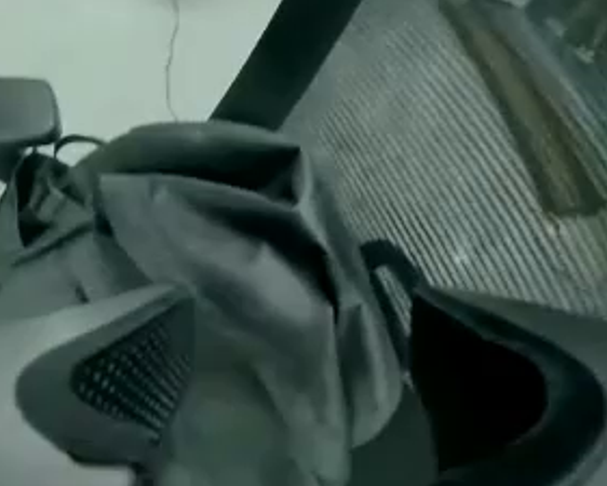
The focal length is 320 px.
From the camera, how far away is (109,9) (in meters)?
0.947

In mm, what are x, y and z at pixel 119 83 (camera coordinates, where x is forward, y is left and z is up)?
(918, 633, 500)

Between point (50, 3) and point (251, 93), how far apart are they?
137.9cm

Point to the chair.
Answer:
(582,59)

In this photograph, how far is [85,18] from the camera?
904 millimetres

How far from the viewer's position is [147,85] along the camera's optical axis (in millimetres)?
955

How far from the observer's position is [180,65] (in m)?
1.017

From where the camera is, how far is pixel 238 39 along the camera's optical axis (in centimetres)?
114.7

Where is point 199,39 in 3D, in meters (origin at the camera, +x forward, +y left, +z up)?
(1.073, 0.421, 0.774)

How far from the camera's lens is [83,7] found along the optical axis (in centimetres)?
90.6

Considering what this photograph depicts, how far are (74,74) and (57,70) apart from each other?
0.067 meters

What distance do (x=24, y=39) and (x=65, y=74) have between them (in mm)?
257

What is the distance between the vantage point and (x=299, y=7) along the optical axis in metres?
0.187

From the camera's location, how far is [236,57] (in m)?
1.118
